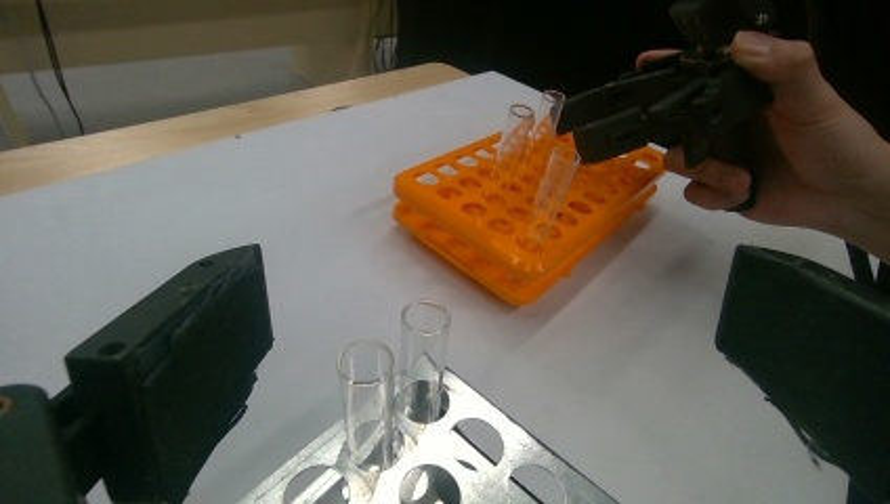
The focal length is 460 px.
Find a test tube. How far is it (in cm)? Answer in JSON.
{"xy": [366, 355], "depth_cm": 12.5}
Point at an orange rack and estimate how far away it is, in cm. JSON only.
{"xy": [469, 219], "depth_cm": 29.1}
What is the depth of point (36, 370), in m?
0.218
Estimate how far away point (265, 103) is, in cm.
51.7
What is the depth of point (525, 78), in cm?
136.2
